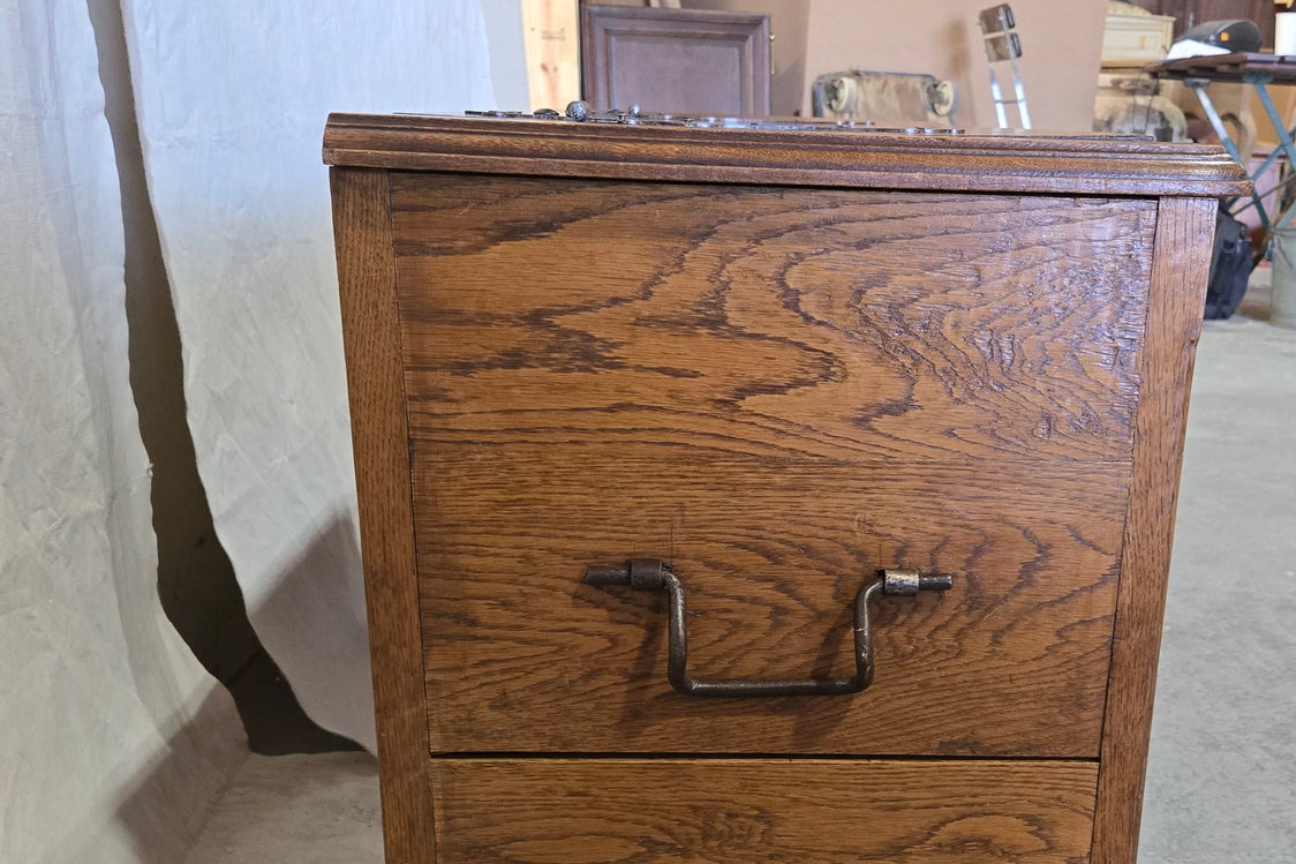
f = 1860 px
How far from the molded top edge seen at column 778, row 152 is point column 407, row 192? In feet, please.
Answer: 0.9 feet
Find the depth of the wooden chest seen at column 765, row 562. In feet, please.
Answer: 4.6 feet
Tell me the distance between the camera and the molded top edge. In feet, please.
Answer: 4.2 feet
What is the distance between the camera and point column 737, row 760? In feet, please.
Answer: 4.8 feet
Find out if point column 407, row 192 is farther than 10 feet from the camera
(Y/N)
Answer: N
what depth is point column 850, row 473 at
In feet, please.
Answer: 4.6 feet
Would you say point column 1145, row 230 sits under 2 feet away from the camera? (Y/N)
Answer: N
